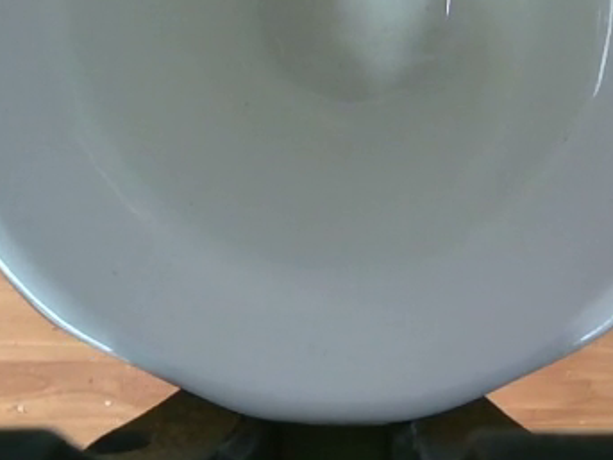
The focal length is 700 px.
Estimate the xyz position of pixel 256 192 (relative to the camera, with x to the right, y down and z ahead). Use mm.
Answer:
(-6, -5, 93)

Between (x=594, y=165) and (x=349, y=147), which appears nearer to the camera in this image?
(x=594, y=165)

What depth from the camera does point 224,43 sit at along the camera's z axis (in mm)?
105

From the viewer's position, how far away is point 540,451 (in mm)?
33

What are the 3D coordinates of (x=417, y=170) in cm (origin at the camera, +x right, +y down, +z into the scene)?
(1.5, -0.8, 9.4)

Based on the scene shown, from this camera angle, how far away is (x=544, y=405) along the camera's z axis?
0.750 feet

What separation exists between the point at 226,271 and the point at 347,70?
43 millimetres

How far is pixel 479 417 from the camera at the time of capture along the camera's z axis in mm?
81

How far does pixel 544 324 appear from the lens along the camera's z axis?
7.6 cm

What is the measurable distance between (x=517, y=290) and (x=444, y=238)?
0.011 m

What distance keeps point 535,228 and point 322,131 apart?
0.122ft

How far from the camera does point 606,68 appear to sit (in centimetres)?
8.0

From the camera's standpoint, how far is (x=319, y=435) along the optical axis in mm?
81

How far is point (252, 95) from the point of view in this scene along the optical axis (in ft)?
0.343

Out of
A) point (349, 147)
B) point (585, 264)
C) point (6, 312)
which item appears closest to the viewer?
point (585, 264)

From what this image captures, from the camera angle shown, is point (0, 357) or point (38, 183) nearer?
point (38, 183)

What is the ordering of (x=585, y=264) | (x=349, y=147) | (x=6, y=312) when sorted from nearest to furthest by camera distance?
(x=585, y=264), (x=349, y=147), (x=6, y=312)

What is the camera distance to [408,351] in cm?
7.9

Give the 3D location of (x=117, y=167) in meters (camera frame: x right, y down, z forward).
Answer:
(-0.023, -0.008, 0.087)

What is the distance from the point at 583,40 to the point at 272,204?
45mm

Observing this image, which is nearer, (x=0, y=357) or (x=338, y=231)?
(x=338, y=231)

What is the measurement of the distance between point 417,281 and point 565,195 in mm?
20
